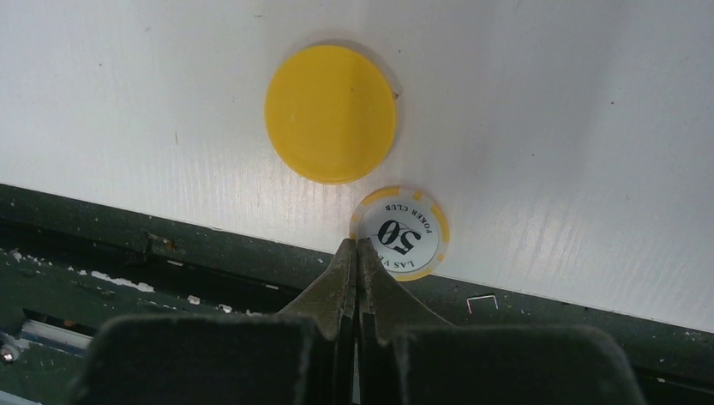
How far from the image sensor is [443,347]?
0.104ft

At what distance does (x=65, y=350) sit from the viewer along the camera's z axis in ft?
0.742

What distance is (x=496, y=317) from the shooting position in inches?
6.74

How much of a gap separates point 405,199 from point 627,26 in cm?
8.7

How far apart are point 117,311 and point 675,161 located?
0.263 metres

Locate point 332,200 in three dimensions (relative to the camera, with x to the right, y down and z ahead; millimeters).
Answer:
(-10, -1, 152)

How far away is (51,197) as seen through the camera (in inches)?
8.25

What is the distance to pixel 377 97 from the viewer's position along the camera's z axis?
0.420 ft

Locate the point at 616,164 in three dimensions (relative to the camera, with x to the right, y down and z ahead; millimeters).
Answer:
(87, -13, 121)

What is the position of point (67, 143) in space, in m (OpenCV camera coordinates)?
(-0.137, -0.028, 0.175)

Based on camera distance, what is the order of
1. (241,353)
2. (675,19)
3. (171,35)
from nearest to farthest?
(241,353)
(675,19)
(171,35)

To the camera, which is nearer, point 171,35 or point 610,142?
point 610,142

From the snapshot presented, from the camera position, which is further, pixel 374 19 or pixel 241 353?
pixel 374 19

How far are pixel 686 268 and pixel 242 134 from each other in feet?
0.566

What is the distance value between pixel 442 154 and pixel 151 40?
123mm

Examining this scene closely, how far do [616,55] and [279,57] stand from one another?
0.112m

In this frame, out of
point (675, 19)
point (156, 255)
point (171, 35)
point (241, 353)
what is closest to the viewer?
point (241, 353)

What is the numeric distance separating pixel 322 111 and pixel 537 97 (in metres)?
0.073

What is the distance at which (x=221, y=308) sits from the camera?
0.605 ft

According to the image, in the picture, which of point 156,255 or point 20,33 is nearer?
point 20,33

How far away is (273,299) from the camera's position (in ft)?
0.628

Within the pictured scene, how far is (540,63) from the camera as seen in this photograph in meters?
0.117

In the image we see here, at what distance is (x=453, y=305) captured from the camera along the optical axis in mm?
175
